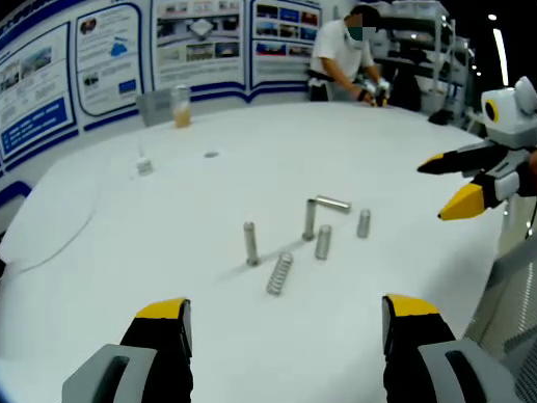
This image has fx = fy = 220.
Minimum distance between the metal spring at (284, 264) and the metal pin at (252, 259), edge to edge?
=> 1.8 cm
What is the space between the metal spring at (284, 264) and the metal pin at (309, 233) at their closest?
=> 3.9 cm
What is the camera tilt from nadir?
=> 56°
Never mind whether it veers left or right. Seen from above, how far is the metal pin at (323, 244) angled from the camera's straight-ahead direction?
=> 19°
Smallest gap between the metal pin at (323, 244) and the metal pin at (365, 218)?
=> 4.2 cm
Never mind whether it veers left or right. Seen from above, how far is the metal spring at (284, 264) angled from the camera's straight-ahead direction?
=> 23°
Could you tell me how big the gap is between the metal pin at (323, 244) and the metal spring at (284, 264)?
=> 3.0 cm
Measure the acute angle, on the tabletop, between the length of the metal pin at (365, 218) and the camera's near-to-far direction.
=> 28°
